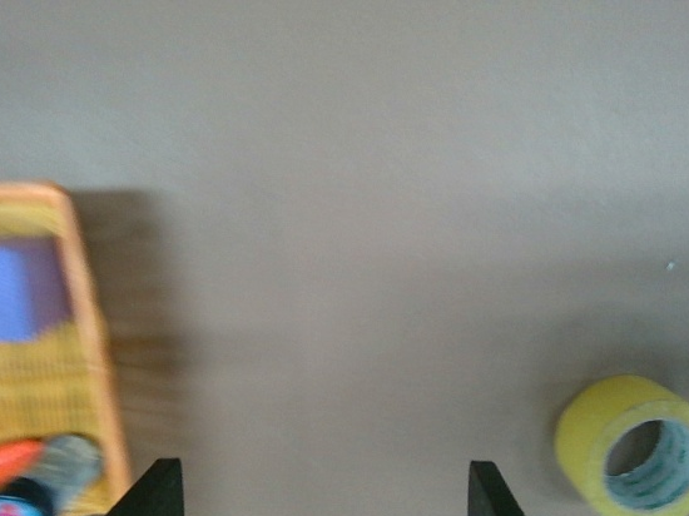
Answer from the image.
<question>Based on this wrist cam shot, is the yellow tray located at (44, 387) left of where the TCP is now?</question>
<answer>yes</answer>
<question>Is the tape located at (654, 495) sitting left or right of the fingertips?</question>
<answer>right</answer>
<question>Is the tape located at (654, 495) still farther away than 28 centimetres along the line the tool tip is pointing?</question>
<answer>no</answer>
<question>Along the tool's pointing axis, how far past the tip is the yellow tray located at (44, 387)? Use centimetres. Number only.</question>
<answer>21.0</answer>
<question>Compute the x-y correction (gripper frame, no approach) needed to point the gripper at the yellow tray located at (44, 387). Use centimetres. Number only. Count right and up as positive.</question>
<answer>[-23.3, -2.0]</answer>
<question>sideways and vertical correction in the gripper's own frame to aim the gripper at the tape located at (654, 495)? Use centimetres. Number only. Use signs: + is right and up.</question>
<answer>[24.1, -10.3]</answer>
